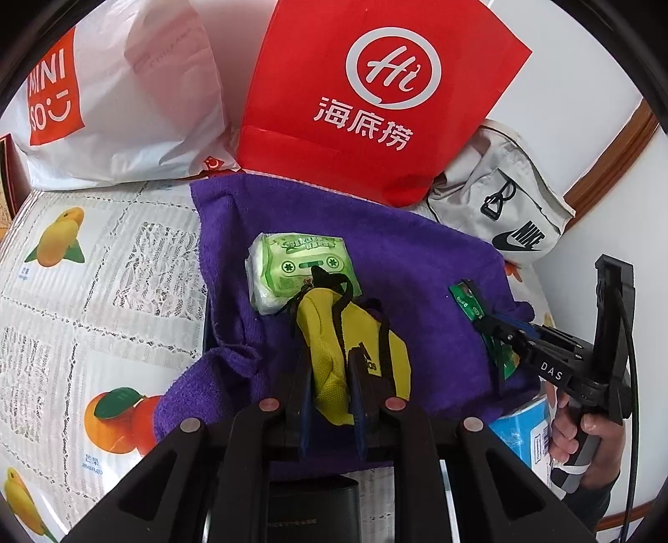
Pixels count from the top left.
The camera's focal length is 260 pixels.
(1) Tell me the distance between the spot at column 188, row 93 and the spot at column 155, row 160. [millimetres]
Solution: 63 millimetres.
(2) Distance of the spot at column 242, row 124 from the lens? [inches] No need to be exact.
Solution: 8 inches.
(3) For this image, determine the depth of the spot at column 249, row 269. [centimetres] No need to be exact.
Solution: 17 centimetres.
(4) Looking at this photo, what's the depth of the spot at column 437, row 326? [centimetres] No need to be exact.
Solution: 23 centimetres.
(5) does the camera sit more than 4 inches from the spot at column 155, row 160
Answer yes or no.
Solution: Yes.
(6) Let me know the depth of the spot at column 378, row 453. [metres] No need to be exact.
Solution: 0.06 metres.
